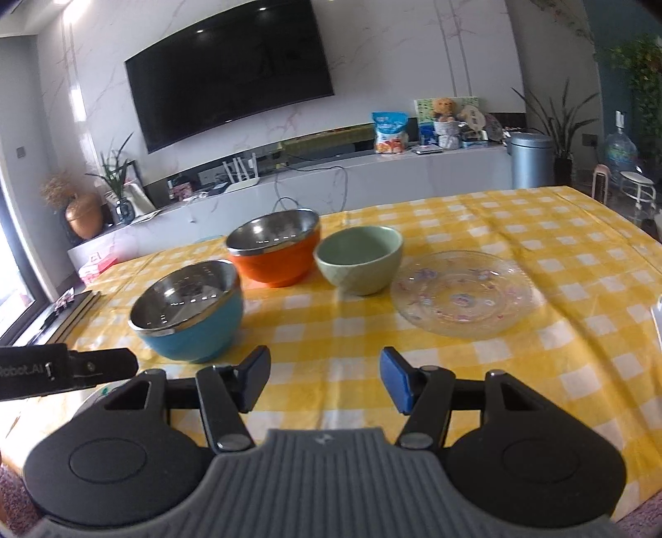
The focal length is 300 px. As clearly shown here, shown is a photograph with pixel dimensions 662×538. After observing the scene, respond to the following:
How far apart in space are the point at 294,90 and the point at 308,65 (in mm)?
163

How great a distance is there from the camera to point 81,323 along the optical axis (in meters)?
0.441

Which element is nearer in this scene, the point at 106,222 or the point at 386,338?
the point at 386,338

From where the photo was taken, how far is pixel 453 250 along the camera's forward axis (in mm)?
390

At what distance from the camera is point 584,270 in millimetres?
280

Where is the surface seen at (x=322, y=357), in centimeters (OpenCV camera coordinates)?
(-0.2, 7.1, 27.6)

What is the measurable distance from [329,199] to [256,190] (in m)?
0.388

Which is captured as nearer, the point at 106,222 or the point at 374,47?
the point at 374,47

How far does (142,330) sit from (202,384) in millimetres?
215

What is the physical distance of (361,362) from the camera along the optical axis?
26.1 cm

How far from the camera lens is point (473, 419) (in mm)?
184

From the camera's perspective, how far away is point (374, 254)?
14.61 inches

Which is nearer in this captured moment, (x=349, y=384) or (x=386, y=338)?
(x=349, y=384)

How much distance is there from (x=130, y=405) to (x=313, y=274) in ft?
1.125

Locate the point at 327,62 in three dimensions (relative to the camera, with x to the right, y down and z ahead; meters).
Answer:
(0.009, -1.133, 1.341)

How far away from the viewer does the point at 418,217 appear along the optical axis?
502 mm

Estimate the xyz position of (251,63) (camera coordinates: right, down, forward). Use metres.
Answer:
(-0.401, -1.165, 1.356)

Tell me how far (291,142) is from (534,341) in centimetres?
173.8

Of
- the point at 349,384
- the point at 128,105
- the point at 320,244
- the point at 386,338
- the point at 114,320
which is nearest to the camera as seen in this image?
the point at 349,384

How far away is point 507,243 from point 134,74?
2.126 metres

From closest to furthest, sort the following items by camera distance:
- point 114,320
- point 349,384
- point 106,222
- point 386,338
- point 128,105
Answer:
1. point 349,384
2. point 386,338
3. point 114,320
4. point 128,105
5. point 106,222

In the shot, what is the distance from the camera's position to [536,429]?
0.052 metres

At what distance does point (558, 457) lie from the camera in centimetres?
4.1
